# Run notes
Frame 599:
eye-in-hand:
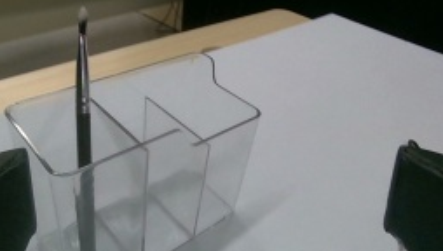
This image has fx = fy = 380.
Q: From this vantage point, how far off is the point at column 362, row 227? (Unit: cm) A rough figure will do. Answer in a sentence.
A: From where the picture was taken, the point at column 362, row 227 is about 28 centimetres away.
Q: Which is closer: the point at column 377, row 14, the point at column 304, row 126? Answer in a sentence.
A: Comparing the point at column 377, row 14 with the point at column 304, row 126, the nearer to the camera is the point at column 304, row 126.
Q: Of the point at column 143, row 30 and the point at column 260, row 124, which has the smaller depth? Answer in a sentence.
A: In the depth comparison of the point at column 143, row 30 and the point at column 260, row 124, the closer one is the point at column 260, row 124.
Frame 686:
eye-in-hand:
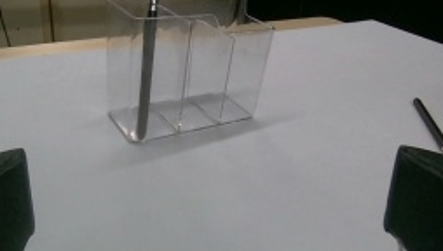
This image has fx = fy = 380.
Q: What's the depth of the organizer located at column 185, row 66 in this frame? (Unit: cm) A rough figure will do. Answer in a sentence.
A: As far as I can tell, the organizer located at column 185, row 66 is 28 centimetres from the camera.
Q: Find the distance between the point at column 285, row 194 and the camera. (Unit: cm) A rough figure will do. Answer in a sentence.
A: The estimated depth of the point at column 285, row 194 from the camera is 27 centimetres.
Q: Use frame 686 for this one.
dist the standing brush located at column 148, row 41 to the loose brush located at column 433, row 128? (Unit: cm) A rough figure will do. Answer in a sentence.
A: The standing brush located at column 148, row 41 and the loose brush located at column 433, row 128 sit about 29 centimetres from each other.
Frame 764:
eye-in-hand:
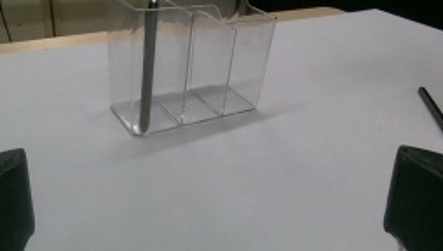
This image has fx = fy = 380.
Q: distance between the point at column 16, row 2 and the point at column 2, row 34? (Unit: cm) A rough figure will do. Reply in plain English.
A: Straight-line distance, the point at column 16, row 2 to the point at column 2, row 34: 13 centimetres.
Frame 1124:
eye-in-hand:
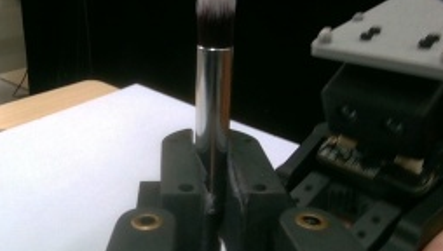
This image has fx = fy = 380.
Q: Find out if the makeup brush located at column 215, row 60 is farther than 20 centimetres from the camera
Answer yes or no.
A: No
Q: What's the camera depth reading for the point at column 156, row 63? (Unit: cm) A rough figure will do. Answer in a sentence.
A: The distance from the camera to the point at column 156, row 63 is 130 centimetres.
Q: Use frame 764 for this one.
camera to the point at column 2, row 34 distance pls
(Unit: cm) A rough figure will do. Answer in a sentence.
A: The camera sees the point at column 2, row 34 at a depth of 132 centimetres.
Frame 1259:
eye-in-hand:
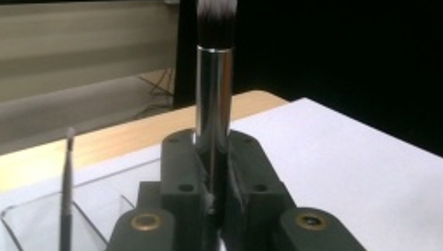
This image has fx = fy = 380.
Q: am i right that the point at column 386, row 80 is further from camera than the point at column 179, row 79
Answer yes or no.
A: No
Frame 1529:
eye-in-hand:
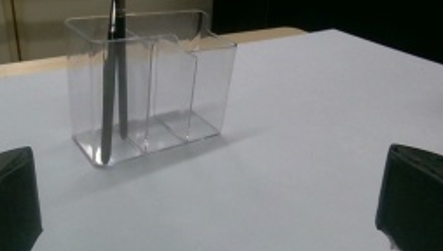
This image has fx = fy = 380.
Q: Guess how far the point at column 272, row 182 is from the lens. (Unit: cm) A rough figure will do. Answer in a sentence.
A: The picture puts the point at column 272, row 182 at a depth of 30 centimetres.
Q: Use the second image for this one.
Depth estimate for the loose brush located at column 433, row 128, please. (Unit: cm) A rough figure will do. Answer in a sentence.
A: The depth of the loose brush located at column 433, row 128 is 39 centimetres.
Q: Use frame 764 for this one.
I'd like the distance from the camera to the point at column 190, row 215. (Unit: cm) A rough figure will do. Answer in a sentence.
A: The point at column 190, row 215 appears at a camera distance of 23 centimetres.
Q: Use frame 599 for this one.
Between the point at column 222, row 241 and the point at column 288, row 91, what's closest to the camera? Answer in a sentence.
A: Between the point at column 222, row 241 and the point at column 288, row 91, the lens is nearest to the point at column 222, row 241.
